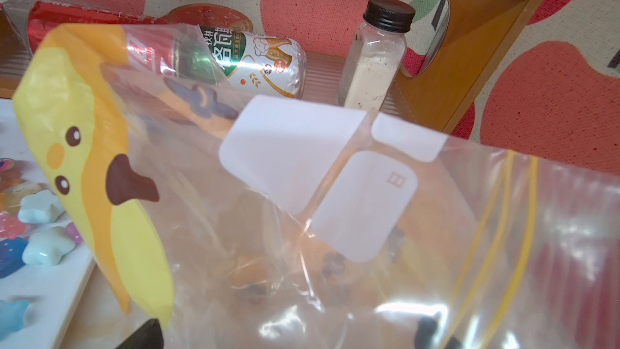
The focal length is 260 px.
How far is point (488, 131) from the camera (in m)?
0.351
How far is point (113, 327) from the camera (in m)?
0.146
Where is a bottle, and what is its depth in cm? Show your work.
Location: (376, 53)
Opposite edges: (350, 46), (400, 63)
Size in pixels = √((400 - 350)² + (63 - 46)²) = 53 px
Actual size ≈ 4.9 cm
Depth = focal length · actual size / size in pixels = 260 · 4.9 / 53 = 24.0 cm
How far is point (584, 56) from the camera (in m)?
0.255
